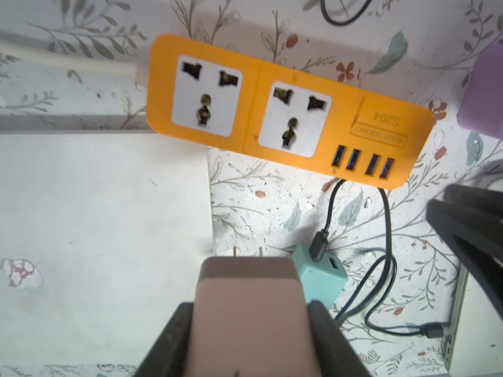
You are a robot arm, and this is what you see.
Input: The orange power strip, length end to end?
A) 9.2 centimeters B) 15.0 centimeters
Output: B
Input: The orange power strip — depth?
A) 13.0 centimeters B) 7.4 centimeters
Output: A
